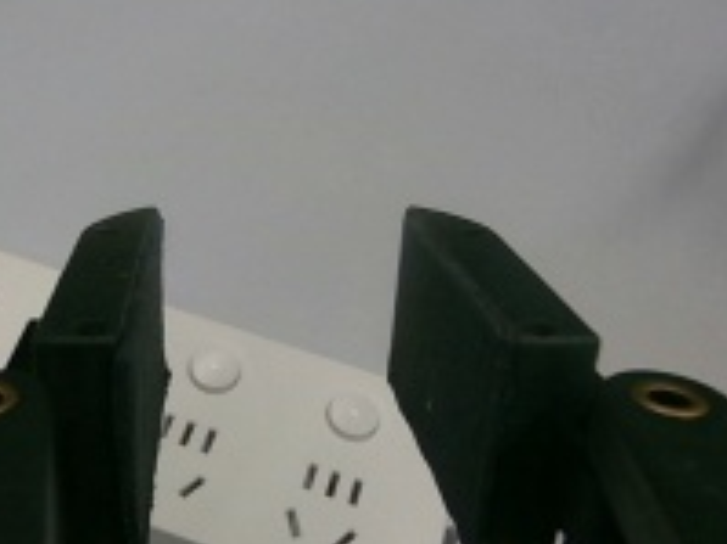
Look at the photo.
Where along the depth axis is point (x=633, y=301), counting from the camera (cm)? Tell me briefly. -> Point (x=633, y=301) appears at a camera distance of 32.1 cm.
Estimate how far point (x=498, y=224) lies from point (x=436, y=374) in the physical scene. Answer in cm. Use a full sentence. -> Point (x=498, y=224) lies at a distance from point (x=436, y=374) of about 24.2 cm.
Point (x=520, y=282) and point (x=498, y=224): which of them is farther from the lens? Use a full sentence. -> Between point (x=520, y=282) and point (x=498, y=224), the greater distance from the camera belongs to point (x=498, y=224).
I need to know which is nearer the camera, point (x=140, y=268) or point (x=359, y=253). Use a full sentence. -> When point (x=140, y=268) and point (x=359, y=253) are compared by distance to the camera, the closer is point (x=140, y=268).
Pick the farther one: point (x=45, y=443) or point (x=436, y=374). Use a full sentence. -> Checking point (x=45, y=443) against point (x=436, y=374), the farther from the camera turns out to be point (x=436, y=374).
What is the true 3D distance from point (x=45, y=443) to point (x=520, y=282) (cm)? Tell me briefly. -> Going straight from point (x=45, y=443) to point (x=520, y=282) covers 5.4 cm.
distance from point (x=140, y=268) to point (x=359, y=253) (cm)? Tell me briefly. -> Point (x=140, y=268) and point (x=359, y=253) are 21.9 cm apart.
